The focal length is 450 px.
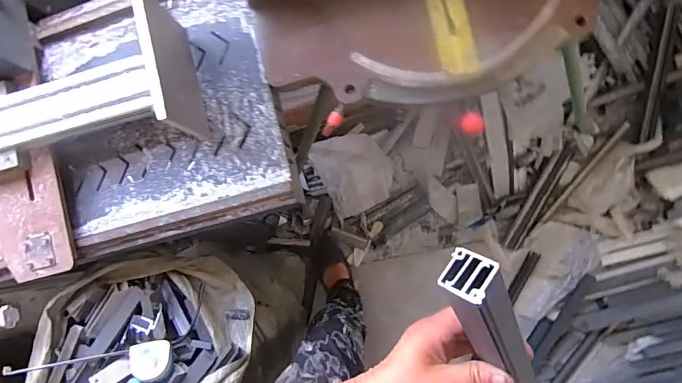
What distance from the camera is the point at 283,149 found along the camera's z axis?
0.692 meters

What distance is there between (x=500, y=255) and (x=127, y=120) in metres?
1.038

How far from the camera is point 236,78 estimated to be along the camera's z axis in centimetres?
70.5

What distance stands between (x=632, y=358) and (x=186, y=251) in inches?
51.66

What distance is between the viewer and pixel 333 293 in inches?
50.14

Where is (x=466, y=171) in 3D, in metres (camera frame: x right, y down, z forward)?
(0.351, -0.056, 1.312)

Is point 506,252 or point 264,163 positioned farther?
point 506,252

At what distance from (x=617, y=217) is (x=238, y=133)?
3.556 feet

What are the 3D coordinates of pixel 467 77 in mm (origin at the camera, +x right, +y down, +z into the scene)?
(176, -161, 653)

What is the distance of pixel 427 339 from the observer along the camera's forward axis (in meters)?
0.368

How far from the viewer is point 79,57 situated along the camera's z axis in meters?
0.747

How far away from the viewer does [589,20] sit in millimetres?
664

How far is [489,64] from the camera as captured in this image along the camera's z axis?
0.655 m

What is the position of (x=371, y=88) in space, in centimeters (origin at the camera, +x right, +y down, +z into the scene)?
(4.4, -15.7, 69.0)

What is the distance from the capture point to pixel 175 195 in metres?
0.701

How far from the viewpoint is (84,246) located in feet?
2.290

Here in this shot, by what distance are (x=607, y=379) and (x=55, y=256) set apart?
1.381 meters

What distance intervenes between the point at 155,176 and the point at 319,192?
62.7cm

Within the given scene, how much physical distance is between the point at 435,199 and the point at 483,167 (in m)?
0.159

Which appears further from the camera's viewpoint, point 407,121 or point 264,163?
point 407,121
